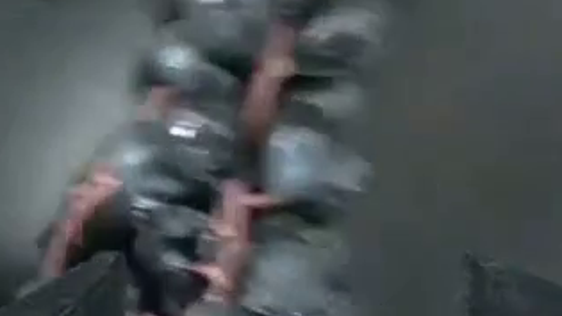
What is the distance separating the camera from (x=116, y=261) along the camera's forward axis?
98mm

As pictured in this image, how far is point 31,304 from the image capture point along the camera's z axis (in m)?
0.079

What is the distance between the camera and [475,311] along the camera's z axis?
0.336ft

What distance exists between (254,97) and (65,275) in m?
0.043

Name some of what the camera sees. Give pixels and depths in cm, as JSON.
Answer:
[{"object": "dark grapes", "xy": [238, 154], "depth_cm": 10.1}]

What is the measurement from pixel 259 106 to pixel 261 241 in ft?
0.077

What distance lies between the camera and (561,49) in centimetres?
11.8

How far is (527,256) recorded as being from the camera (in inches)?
5.85

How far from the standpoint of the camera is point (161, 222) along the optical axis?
106 mm

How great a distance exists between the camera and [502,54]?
0.386 feet

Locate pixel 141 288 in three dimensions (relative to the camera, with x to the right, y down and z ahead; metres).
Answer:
(-0.028, 0.026, 0.113)

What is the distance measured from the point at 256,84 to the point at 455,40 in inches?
1.68

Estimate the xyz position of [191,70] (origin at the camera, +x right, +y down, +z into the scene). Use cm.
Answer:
(-1.5, -1.5, 9.7)

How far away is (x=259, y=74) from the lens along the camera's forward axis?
9.9 centimetres
